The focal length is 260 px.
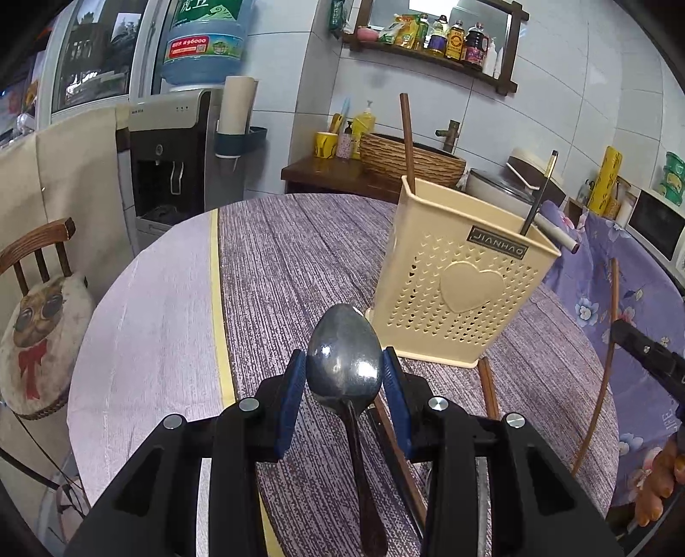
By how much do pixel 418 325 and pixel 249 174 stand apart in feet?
2.759

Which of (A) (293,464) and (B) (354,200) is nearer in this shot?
(A) (293,464)

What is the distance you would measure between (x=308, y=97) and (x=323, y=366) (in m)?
0.920

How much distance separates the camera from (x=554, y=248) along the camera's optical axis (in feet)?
0.547

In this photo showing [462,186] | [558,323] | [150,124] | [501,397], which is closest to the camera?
[501,397]

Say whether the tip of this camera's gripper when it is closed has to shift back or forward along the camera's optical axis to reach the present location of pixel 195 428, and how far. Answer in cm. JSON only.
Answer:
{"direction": "back", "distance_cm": 6.1}

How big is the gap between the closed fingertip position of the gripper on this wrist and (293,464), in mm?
97

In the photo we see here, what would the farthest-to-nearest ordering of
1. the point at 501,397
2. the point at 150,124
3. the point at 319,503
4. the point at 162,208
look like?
the point at 162,208, the point at 150,124, the point at 501,397, the point at 319,503

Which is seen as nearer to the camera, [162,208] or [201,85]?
[201,85]

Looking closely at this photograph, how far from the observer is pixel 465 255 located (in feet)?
0.571

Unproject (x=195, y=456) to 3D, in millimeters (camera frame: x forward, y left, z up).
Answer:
(62, 48, -55)

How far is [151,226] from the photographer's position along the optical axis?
0.676 meters

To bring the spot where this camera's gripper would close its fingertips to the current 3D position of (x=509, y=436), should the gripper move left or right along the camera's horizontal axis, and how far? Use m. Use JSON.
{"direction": "right", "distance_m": 0.049}

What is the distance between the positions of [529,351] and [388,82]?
112.0 cm

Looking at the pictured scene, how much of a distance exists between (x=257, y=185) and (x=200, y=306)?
73.2cm

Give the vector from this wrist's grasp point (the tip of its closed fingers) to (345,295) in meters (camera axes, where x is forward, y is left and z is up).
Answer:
(0.178, -0.003, 0.026)

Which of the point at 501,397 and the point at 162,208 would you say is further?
the point at 162,208

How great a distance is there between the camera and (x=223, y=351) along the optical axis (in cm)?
21.2

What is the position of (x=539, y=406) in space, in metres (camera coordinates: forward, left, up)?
(0.215, -0.224, -0.136)

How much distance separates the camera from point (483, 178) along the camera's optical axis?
0.680 meters

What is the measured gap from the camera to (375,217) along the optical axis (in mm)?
518

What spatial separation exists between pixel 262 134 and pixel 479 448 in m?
0.841

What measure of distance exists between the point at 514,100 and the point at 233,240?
1.260 meters

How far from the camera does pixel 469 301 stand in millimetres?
198

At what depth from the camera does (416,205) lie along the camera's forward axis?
159 mm

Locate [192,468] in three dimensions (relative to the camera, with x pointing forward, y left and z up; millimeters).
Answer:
(56, 46, -56)

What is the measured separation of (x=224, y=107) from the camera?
50.2 cm
